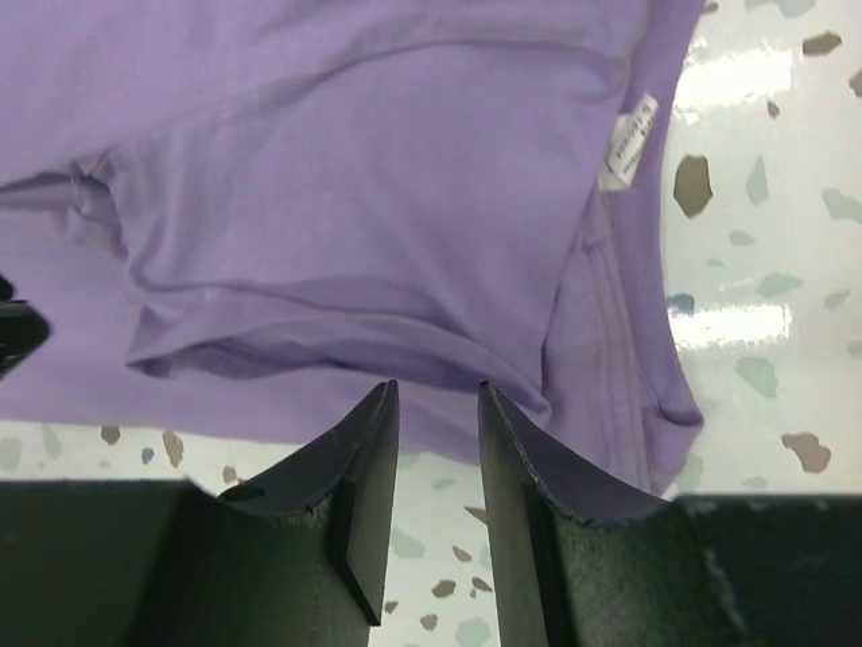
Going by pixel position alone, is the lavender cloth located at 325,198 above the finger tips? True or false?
True.
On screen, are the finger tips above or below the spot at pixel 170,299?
The finger tips appear below the spot at pixel 170,299 in the frame.
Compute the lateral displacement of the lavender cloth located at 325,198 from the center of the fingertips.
Probably 4.6 cm left.
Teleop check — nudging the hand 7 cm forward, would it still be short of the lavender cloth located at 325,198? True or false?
true
